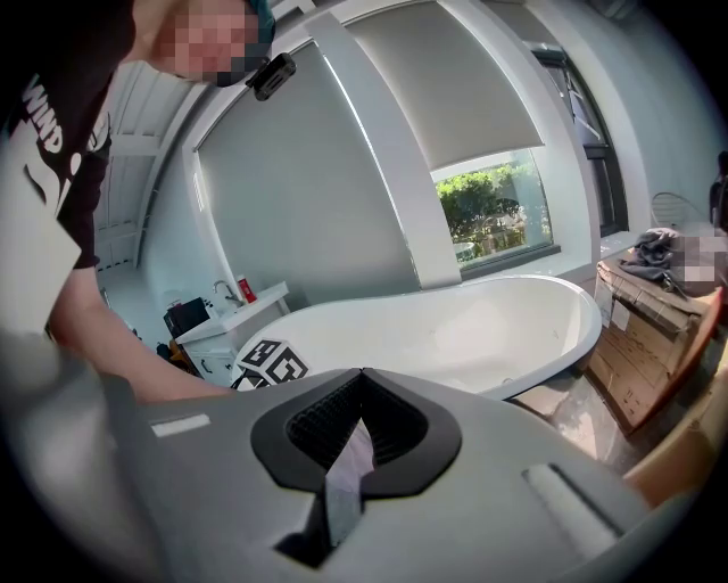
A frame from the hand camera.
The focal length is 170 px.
The camera sees the point at (514, 279) at a depth of 62 cm.
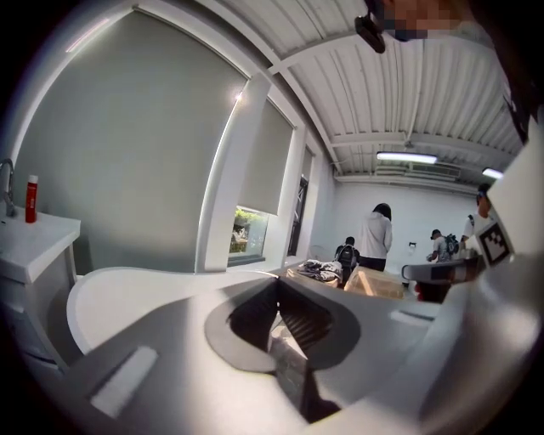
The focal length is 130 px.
The camera sees the point at (354, 278) at a depth of 108 cm.
